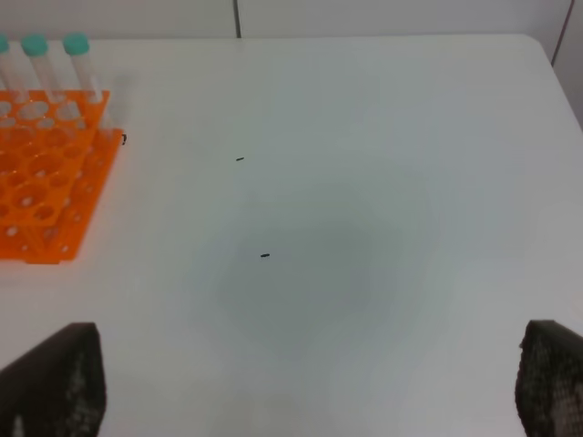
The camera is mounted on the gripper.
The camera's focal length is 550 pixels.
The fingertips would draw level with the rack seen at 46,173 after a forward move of 14.1 in.
